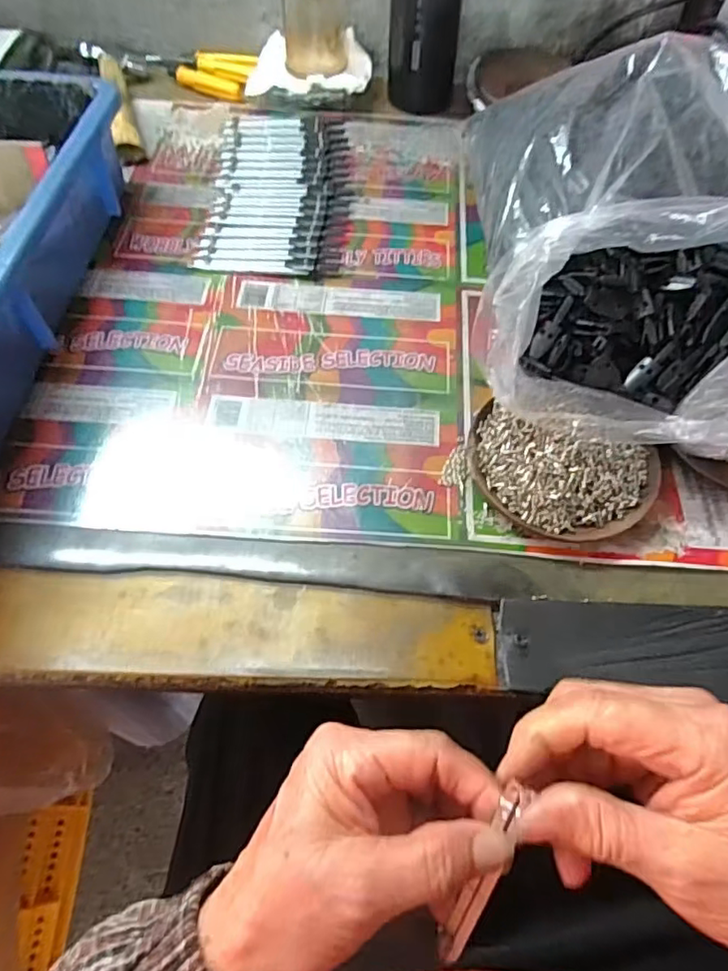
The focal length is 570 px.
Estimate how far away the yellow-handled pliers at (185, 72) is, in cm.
57.4
